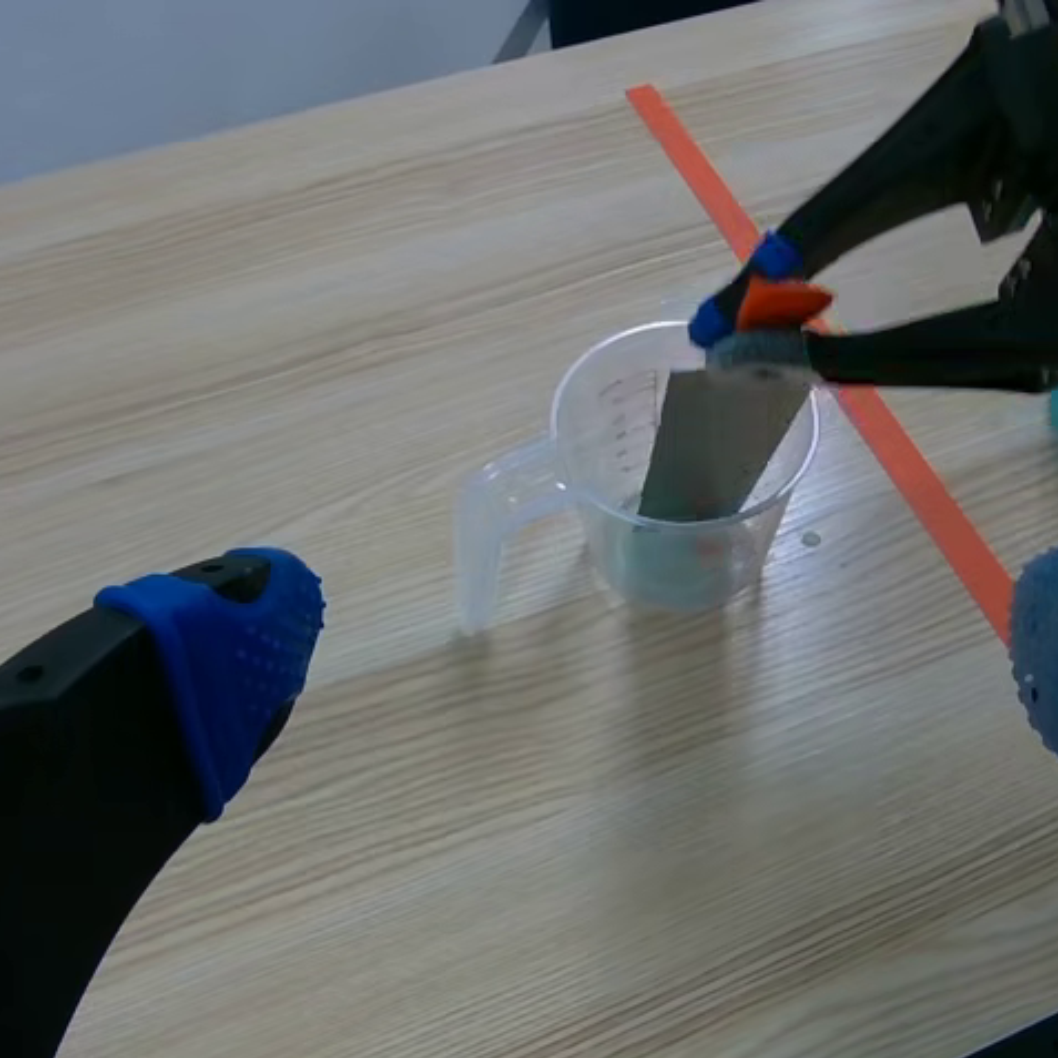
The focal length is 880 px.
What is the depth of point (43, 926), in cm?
7.1
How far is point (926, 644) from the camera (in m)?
0.350
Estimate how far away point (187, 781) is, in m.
0.089
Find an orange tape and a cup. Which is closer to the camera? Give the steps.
Orange tape: at (912, 475), depth ≈ 39.3 cm
Cup: at (597, 411), depth ≈ 34.4 cm
Depths: 34.4 < 39.3
Closer: cup
